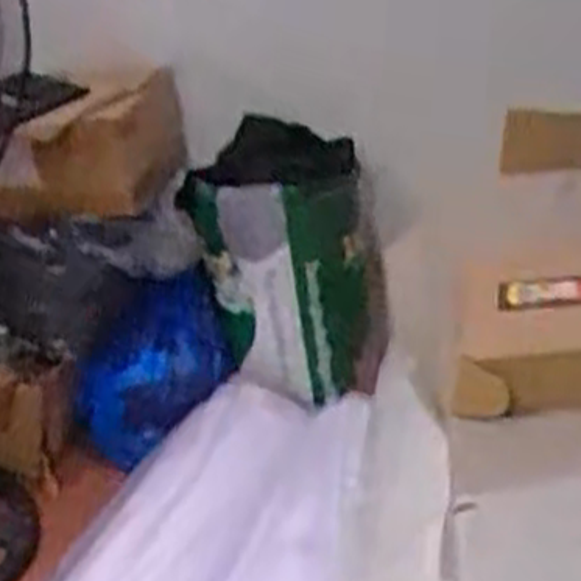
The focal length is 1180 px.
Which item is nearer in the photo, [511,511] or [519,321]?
[511,511]

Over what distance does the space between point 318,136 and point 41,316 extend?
1.948 feet

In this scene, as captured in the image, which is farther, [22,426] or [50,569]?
[22,426]

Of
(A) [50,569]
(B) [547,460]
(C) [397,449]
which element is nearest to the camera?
(B) [547,460]

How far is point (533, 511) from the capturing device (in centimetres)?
109.3

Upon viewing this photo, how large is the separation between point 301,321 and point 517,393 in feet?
2.892

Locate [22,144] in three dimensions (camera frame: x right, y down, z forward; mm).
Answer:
(-459, -252, 2003)

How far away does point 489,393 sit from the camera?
1.263 meters

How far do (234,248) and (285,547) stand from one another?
0.526 m

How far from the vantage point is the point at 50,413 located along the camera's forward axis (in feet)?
7.031

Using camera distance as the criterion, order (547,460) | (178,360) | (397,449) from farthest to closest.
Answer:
1. (178,360)
2. (397,449)
3. (547,460)

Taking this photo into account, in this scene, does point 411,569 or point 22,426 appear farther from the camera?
point 22,426

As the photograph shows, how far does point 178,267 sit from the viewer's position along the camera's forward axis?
2.083 meters

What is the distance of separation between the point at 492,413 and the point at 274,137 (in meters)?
0.993

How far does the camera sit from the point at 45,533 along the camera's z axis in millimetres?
1989

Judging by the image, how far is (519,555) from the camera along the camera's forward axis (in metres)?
1.112

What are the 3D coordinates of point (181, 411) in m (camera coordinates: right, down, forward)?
(-0.195, 0.218, 2.103)

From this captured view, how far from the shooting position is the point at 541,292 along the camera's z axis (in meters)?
1.368

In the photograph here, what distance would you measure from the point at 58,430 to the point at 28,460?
0.080 meters

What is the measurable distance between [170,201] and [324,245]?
0.929ft

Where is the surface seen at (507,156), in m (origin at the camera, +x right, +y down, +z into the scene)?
(0.357, -0.222, 2.004)

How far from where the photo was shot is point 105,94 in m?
2.016

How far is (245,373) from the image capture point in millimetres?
2060
